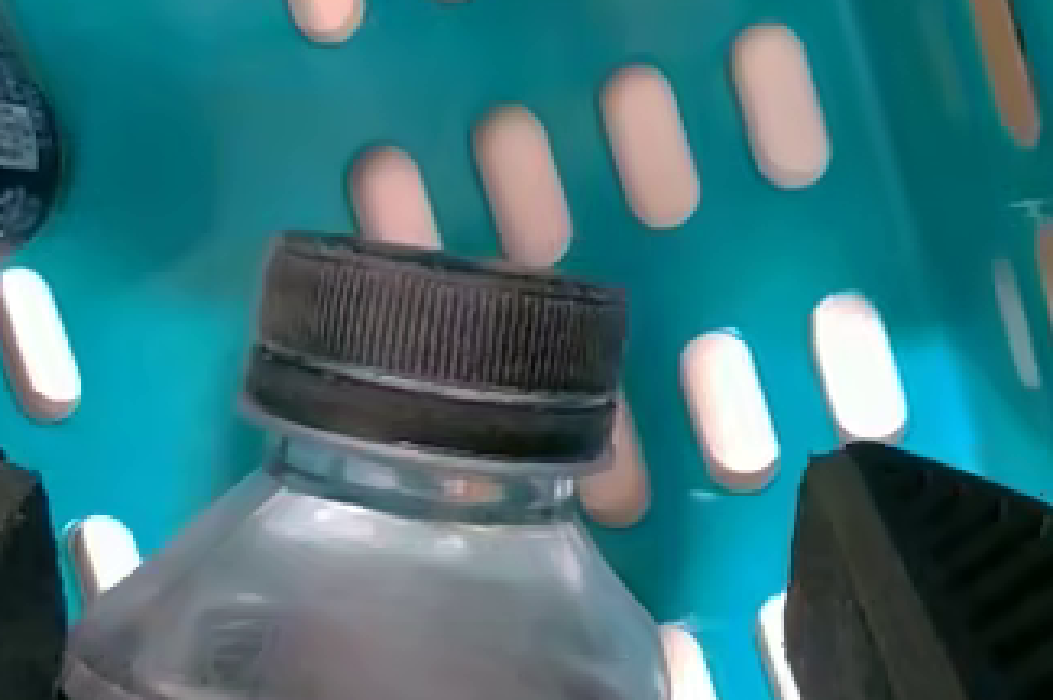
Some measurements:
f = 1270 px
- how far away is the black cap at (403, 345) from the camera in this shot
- 12.3cm
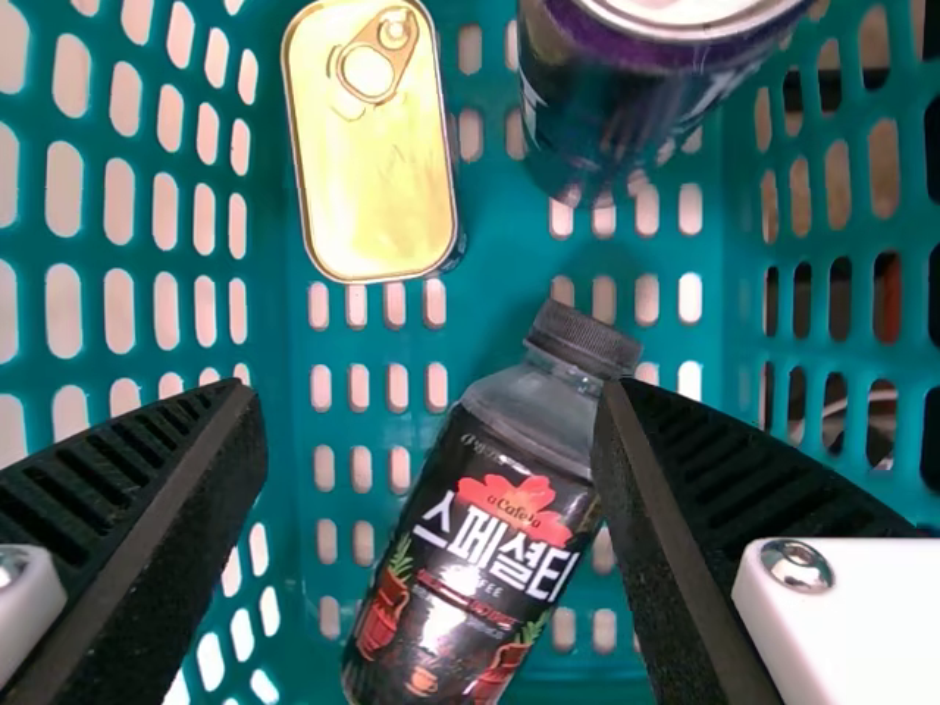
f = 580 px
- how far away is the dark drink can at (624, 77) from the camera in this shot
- 10.6cm
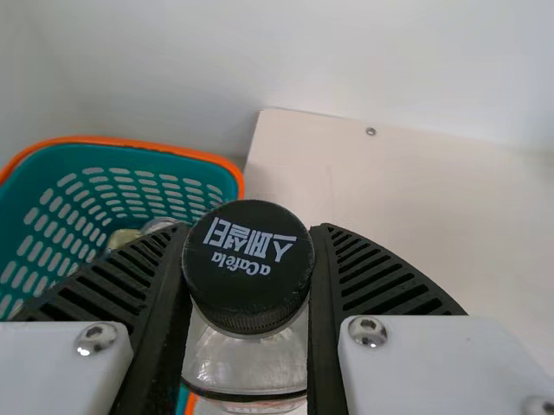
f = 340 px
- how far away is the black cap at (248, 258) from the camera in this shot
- 9.9cm
